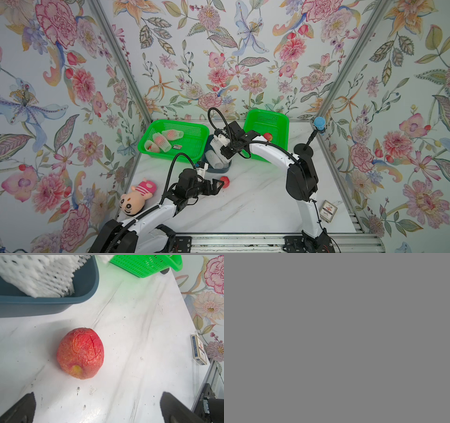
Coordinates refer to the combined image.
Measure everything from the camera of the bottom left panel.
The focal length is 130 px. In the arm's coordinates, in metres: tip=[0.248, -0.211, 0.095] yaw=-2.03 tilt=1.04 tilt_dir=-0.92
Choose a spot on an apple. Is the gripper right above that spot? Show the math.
Apple: pixel (80, 353)
Where the gripper would land: (55, 395)
Gap right in the picture ≈ -0.002 m
Gap up in the picture ≈ 0.037 m
Picture right, in the arm's axes = (cos(yaw), sin(yaw)) = (cos(-2.03), sin(-2.03)) = (-0.443, -0.896)
Picture up, in the arm's axes = (-sin(yaw), cos(yaw)) = (0.896, -0.443)
Move = gap right * picture right + gap up * picture up = -0.002 * (-0.443, -0.896) + 0.037 * (0.896, -0.443) = (0.034, -0.015) m
Target = tip + move = (0.248, -0.211) + (0.034, -0.015) = (0.282, -0.226) m
Distance to move = sqrt(0.034^2 + (-0.015)^2) = 0.037 m
Lined up (within 0.02 m)? 0.037 >= 0.02, so no
